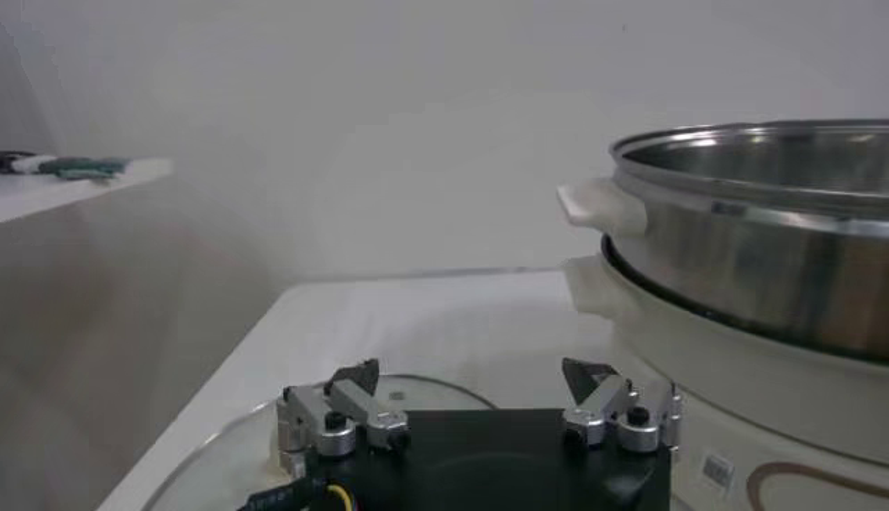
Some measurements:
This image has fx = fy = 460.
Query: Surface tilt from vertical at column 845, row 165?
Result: Roughly 11 degrees.
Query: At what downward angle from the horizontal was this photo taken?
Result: Roughly 21 degrees.
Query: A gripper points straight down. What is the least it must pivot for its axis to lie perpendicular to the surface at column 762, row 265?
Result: Roughly 90 degrees.
